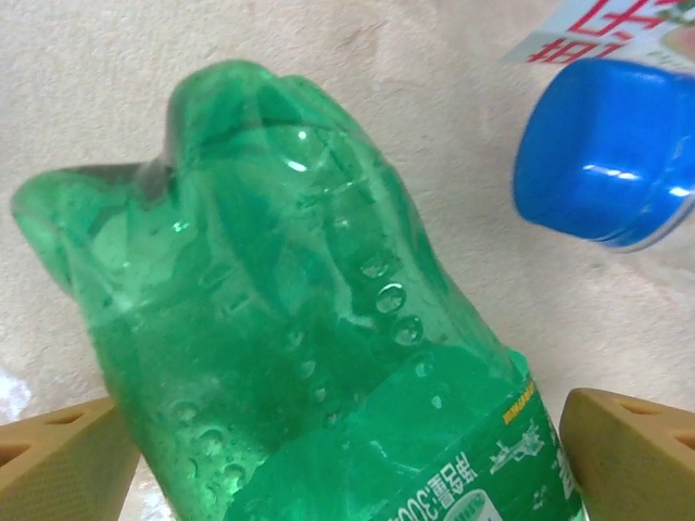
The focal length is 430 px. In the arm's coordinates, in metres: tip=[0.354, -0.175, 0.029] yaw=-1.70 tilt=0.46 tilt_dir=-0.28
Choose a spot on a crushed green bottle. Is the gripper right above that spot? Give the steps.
Crushed green bottle: at (294, 359)
Where the gripper would land: (346, 412)
Error right in the picture ≈ -0.010 m
Error up in the picture ≈ 0.017 m
Picture right, in the arm's axes = (cos(yaw), sin(yaw)) = (cos(-1.70), sin(-1.70)) = (-0.129, -0.992)
Picture up, in the arm's axes = (-sin(yaw), cos(yaw)) = (0.992, -0.129)
Move = error right × picture right + error up × picture up = -0.010 × (-0.129, -0.992) + 0.017 × (0.992, -0.129) = (0.018, 0.008) m
New position = tip + move = (0.354, -0.175) + (0.018, 0.008) = (0.372, -0.167) m
Distance to move = √(0.018² + 0.008²) = 0.01970 m
Lined up (within 0.02 m)? 0.01970 < 0.02, so yes
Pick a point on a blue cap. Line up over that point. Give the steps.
Blue cap: at (608, 152)
Where the gripper would land: (346, 412)
Error right in the picture ≈ 0.037 m
Error up in the picture ≈ 0.050 m
Picture right, in the arm's axes = (cos(yaw), sin(yaw)) = (cos(-1.70), sin(-1.70)) = (-0.129, -0.992)
Picture up, in the arm's axes = (-sin(yaw), cos(yaw)) = (0.992, -0.129)
Move = error right × picture right + error up × picture up = 0.037 × (-0.129, -0.992) + 0.050 × (0.992, -0.129) = (0.045, -0.043) m
New position = tip + move = (0.354, -0.175) + (0.045, -0.043) = (0.399, -0.218) m
Distance to move = √(0.045² + (-0.043)²) = 0.062 m
Lined up before the move (within 0.02 m)? 0.062 ≥ 0.02, so no
